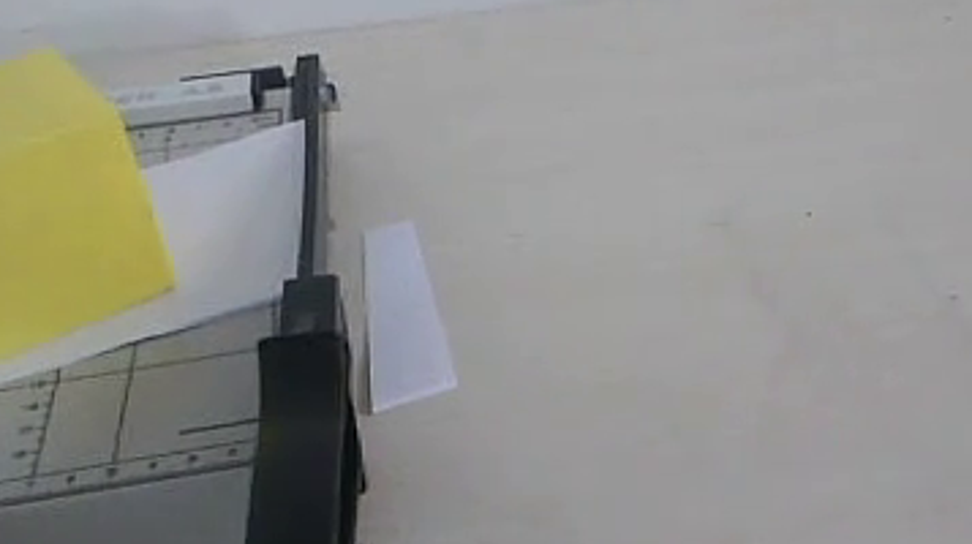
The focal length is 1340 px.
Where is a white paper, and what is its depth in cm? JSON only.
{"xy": [404, 327], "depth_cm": 45.0}
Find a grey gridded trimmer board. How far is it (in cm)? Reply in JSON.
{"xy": [96, 474], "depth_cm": 34.5}
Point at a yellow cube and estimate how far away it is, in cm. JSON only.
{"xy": [4, 170], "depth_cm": 36.1}
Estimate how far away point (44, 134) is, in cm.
36.6
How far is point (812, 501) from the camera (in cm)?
37.4
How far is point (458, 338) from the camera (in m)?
0.444
